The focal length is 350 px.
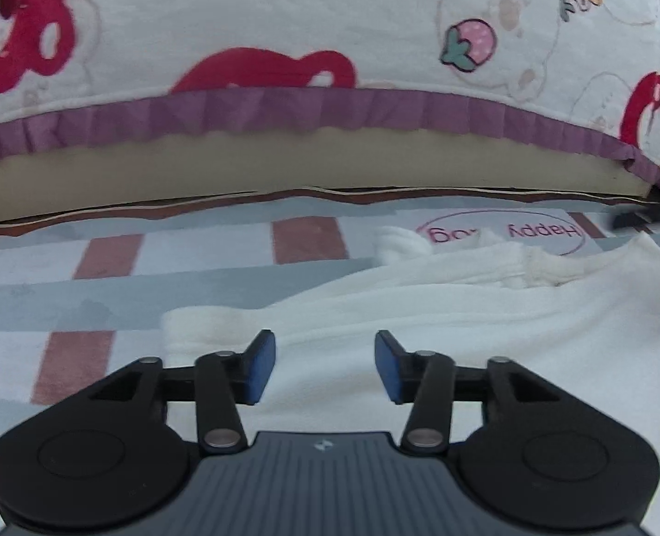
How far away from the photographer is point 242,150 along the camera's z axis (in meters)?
0.353

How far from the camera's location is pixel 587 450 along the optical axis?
1.94 inches

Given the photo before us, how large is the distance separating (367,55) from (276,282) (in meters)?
0.241

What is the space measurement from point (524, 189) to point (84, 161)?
0.569m

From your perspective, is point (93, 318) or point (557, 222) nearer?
point (93, 318)

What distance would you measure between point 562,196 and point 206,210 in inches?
19.10

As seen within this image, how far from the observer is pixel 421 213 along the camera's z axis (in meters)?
0.388

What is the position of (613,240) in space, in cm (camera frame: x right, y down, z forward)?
(43.4, -4.3, 39.9)

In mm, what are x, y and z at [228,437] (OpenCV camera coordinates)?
(-20, 34, 62)

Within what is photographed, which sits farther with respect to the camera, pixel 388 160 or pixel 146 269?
pixel 388 160

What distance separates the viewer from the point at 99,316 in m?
0.242

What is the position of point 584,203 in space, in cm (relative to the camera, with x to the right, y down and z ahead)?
(40.3, -10.2, 43.5)

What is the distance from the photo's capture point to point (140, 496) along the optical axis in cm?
4.2

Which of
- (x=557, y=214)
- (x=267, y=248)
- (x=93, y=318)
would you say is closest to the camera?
(x=93, y=318)

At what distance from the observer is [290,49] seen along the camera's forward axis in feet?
0.957

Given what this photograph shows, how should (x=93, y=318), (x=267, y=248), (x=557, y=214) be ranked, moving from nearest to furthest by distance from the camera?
(x=93, y=318)
(x=267, y=248)
(x=557, y=214)

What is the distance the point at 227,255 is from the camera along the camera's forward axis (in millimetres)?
310

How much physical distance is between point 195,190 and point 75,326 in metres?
0.205

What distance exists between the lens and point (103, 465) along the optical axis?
46 millimetres

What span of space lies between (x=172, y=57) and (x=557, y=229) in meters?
0.505

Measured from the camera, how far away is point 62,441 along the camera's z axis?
49 millimetres

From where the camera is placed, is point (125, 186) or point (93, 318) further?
point (125, 186)

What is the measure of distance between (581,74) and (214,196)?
0.487 meters
